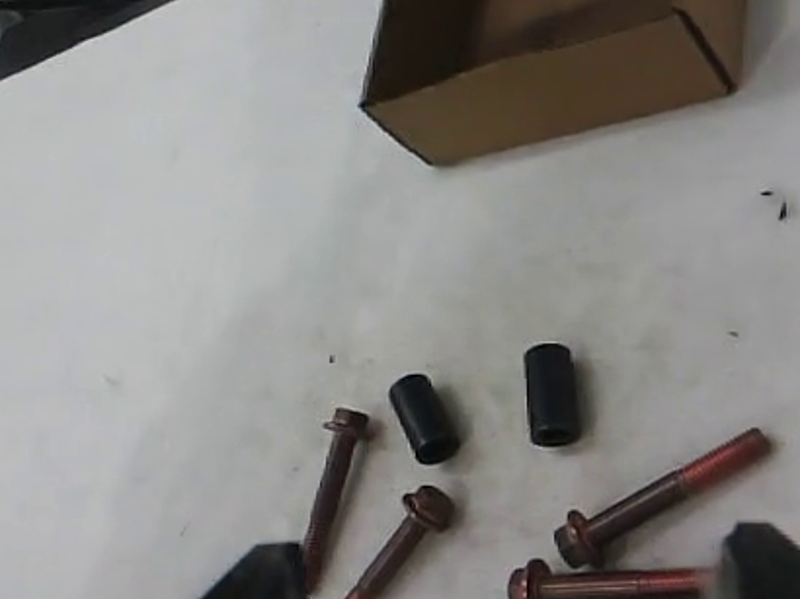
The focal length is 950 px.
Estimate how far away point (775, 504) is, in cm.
28.6
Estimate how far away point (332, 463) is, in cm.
38.0
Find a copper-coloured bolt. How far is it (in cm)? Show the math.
Pixel: (537, 592)
Opposite edges: (508, 591), (703, 591)
Size in pixels = 703 - 508 = 195 px
Actual size ~ 6.3 cm
Distance = focal length * actual size / size in pixels = 950 * 6.3 / 195 = 30.7 cm
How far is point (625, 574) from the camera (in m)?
0.294
